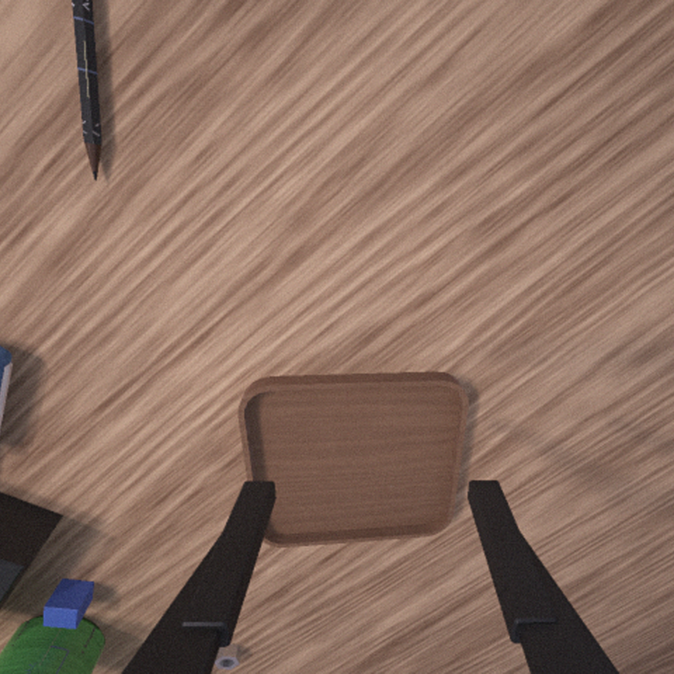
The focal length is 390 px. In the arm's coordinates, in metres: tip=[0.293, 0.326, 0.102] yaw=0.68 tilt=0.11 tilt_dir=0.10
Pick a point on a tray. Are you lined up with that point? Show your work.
Tray: at (355, 454)
Where the gripper would land: (354, 329)
Offset right in the image ~ 0.001 m
Offset up in the image ~ -0.094 m
Image right, in the arm's axes = (cos(yaw), sin(yaw)) = (cos(0.68), sin(0.68)) = (0.778, 0.629)
Image up, in the arm's axes = (-sin(yaw), cos(yaw)) = (-0.629, 0.778)
Move = offset right * image right + offset up * image up = 0.001 * (0.778, 0.629) + (-0.094) * (-0.629, 0.778) = (0.060, -0.073) m
New position = tip + move = (0.293, 0.326) + (0.060, -0.073) = (0.353, 0.253) m
Distance to move = sqrt(0.060**2 + (-0.073)**2) = 0.094 m
Lined up (within 0.02 m)? 0.094 >= 0.02, so no
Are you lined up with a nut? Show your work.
Nut: at (228, 657)
Where the gripper would land: (354, 329)
Offset right in the image ~ -0.114 m
Offset up in the image ~ -0.304 m
Image right, in the arm's axes = (cos(yaw), sin(yaw)) = (cos(0.68), sin(0.68)) = (0.778, 0.629)
Image up, in the arm's axes = (-sin(yaw), cos(yaw)) = (-0.629, 0.778)
Move = offset right * image right + offset up * image up = -0.114 * (0.778, 0.629) + (-0.304) * (-0.629, 0.778) = (0.103, -0.308) m
New position = tip + move = (0.293, 0.326) + (0.103, -0.308) = (0.396, 0.018) m
Distance to move = sqrt(0.103**2 + (-0.308)**2) = 0.325 m
Lined up (within 0.02 m)? 0.325 >= 0.02, so no
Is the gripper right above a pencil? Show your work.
Pencil: at (87, 80)
Where the gripper would land: (354, 329)
Offset right in the image ~ -0.115 m
Offset up in the image ~ 0.125 m
Image right, in the arm's axes = (cos(yaw), sin(yaw)) = (cos(0.68), sin(0.68)) = (0.778, 0.629)
Image up, in the arm's axes = (-sin(yaw), cos(yaw)) = (-0.629, 0.778)
Move = offset right * image right + offset up * image up = -0.115 * (0.778, 0.629) + 0.125 * (-0.629, 0.778) = (-0.168, 0.025) m
New position = tip + move = (0.293, 0.326) + (-0.168, 0.025) = (0.125, 0.351) m
Distance to move = sqrt((-0.168)**2 + 0.025**2) = 0.170 m
Lined up (within 0.02 m)? 0.170 >= 0.02, so no
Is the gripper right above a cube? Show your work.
Cube: at (68, 604)
Where the gripper would land: (354, 329)
Offset right in the image ~ -0.210 m
Offset up in the image ~ -0.203 m
Image right, in the arm's axes = (cos(yaw), sin(yaw)) = (cos(0.68), sin(0.68)) = (0.778, 0.629)
Image up, in the arm's axes = (-sin(yaw), cos(yaw)) = (-0.629, 0.778)
Move = offset right * image right + offset up * image up = -0.210 * (0.778, 0.629) + (-0.203) * (-0.629, 0.778) = (-0.036, -0.290) m
New position = tip + move = (0.293, 0.326) + (-0.036, -0.290) = (0.257, 0.036) m
Distance to move = sqrt((-0.036)**2 + (-0.290)**2) = 0.292 m
Lined up (within 0.02 m)? 0.292 >= 0.02, so no
